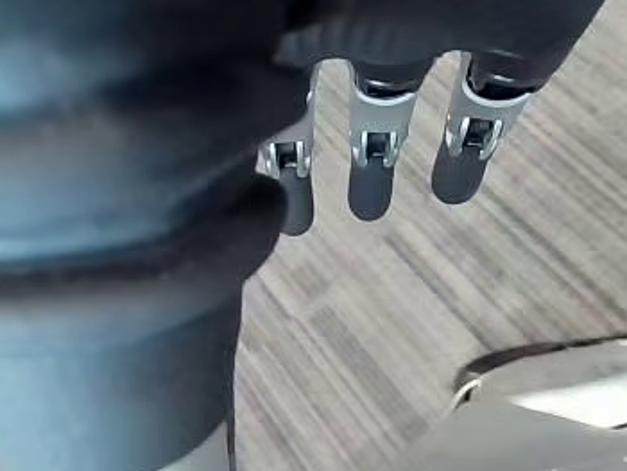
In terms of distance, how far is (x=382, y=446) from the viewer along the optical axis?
550 millimetres

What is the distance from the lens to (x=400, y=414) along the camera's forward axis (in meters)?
0.552

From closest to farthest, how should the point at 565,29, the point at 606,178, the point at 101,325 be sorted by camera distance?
1. the point at 101,325
2. the point at 565,29
3. the point at 606,178

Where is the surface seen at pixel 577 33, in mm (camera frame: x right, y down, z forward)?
(46, -35, 95)

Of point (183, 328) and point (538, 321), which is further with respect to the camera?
point (538, 321)

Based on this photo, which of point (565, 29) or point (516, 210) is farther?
point (516, 210)

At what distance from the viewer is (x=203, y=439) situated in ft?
0.226

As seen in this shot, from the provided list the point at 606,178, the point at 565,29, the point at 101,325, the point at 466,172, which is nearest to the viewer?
the point at 101,325

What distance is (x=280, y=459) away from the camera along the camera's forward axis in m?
0.584

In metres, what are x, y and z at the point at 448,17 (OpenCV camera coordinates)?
(0.020, -0.032, 0.079)

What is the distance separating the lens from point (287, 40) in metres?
0.065

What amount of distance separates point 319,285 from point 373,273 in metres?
0.064

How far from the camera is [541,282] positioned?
0.535 meters

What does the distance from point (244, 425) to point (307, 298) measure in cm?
16.1

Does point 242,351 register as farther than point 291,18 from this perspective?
Yes

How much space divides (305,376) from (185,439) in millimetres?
546

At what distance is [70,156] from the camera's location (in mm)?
49

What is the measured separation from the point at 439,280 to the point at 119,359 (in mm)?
536

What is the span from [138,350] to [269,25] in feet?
0.125

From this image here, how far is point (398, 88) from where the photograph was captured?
0.143m

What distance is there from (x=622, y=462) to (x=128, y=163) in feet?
0.357

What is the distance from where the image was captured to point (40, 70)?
0.046m

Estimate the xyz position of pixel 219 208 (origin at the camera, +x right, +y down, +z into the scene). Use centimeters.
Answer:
(-1.0, -0.3, 6.0)
